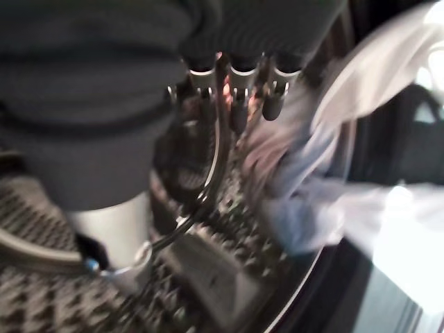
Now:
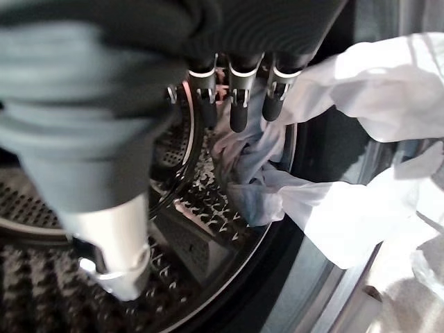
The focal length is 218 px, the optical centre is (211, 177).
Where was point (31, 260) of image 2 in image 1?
[32, 288]
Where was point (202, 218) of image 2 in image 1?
[225, 246]
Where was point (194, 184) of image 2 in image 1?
[216, 208]
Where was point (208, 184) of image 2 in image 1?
[232, 207]
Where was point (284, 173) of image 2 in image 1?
[337, 184]
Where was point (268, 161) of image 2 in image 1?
[314, 171]
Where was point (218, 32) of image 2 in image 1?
on the gripper
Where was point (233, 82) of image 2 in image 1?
on the gripper
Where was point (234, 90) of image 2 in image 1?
on the gripper
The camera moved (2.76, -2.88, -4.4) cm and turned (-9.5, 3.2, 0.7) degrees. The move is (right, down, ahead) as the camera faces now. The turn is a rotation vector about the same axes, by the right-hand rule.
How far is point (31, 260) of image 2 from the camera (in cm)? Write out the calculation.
In image 1: (32, 288)
Lens distortion: small
With the camera's turn undone = (32, 288) rotated by (9.5, -3.2, -0.7) degrees = (25, 252)
Disparity in y = 252 - 260 = -8 px, too small to triangulate
Depth: about 36.3 cm
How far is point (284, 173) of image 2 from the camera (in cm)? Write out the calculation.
In image 1: (337, 184)
Lens distortion: small
With the camera's turn undone = (337, 184) rotated by (9.5, -3.2, -0.7) degrees = (322, 147)
Disparity in x = 322 - 284 = 38 px
Pixels from centre = 322 - 211 = 111 px
Depth = (focal length * move right - pixels from centre * move ahead) / disparity = (218 * 2.76 - 111 * (-4.4)) / 38 = (601.68 - (-488.4)) / 38 = 1090.08 / 38 = 28.7 cm
